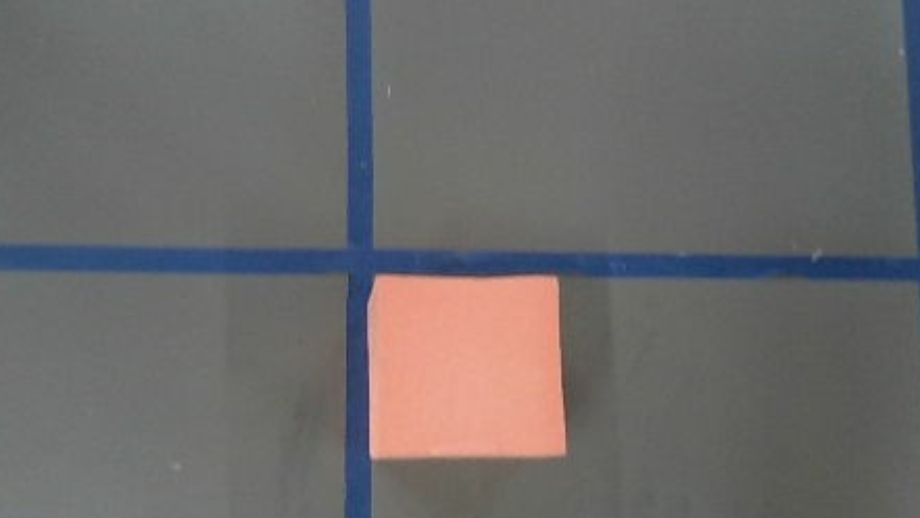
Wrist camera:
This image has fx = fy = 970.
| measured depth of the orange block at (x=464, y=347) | 32.6 centimeters. |
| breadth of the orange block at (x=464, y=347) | 6.4 centimeters. |
